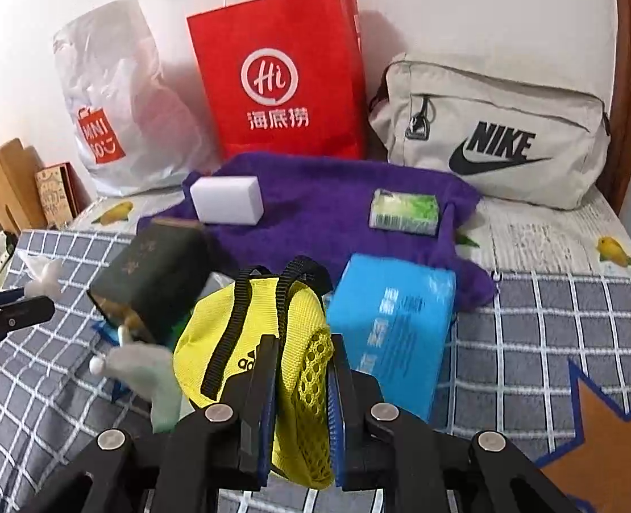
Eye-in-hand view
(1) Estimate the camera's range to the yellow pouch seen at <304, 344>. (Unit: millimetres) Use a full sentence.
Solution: The yellow pouch seen at <304, 344> lies at roughly 106 mm from the camera.
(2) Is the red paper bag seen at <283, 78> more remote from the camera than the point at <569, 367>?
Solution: yep
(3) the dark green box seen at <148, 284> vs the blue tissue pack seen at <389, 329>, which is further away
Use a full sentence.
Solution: Comparing how far the dark green box seen at <148, 284> and the blue tissue pack seen at <389, 329> are from the camera, the farther is the dark green box.
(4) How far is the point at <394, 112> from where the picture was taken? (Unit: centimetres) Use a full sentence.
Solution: From the viewpoint of this photo, the point at <394, 112> is 45.4 cm away.
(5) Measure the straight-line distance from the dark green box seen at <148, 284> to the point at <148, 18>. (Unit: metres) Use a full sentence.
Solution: The actual distance between the dark green box seen at <148, 284> and the point at <148, 18> is close to 0.560 m.
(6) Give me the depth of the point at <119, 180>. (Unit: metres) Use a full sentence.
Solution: The point at <119, 180> lies at roughly 0.521 m from the camera.
